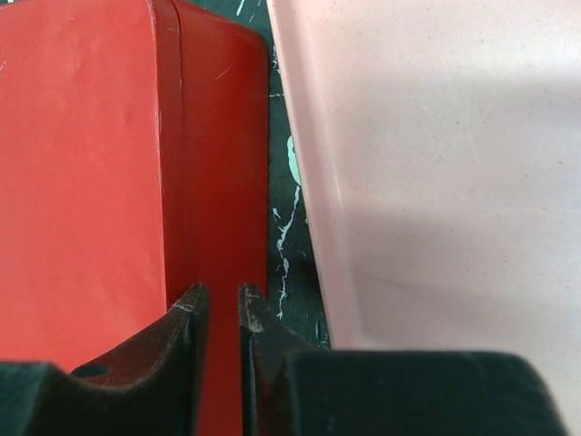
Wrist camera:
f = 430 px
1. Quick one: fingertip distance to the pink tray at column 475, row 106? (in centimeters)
10.3 cm
